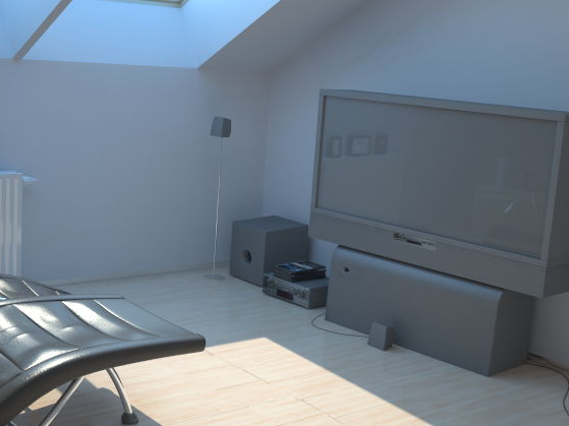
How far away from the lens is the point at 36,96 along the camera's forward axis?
575 centimetres

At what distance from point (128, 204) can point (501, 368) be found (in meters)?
2.81

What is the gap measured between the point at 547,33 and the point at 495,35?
35 cm

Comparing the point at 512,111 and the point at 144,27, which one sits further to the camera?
the point at 144,27

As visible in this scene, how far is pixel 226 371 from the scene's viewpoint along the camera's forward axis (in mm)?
4691

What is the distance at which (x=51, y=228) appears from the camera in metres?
5.99

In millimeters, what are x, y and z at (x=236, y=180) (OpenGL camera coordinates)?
(-367, 249, -6900)

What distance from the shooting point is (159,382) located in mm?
4465

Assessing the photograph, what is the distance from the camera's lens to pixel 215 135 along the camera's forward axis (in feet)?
20.9

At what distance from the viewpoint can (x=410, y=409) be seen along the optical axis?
4365mm

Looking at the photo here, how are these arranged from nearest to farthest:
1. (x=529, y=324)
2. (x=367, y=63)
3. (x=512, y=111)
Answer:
1. (x=512, y=111)
2. (x=529, y=324)
3. (x=367, y=63)

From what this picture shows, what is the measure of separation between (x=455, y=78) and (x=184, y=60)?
1.99 m

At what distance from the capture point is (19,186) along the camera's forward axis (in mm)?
5659

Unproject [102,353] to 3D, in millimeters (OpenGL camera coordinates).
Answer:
(-556, -428, -2742)

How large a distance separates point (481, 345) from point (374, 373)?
62cm

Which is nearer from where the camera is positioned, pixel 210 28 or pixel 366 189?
pixel 366 189

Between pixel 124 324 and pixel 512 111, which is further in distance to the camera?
pixel 512 111

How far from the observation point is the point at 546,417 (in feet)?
14.4

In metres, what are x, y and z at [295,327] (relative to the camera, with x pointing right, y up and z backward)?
(0.07, -0.71, -5.53)

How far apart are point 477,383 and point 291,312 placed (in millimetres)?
1468

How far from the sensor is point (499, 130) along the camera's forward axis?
4805mm

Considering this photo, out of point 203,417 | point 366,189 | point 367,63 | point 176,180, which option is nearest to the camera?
point 203,417

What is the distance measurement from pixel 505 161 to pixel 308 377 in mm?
1541
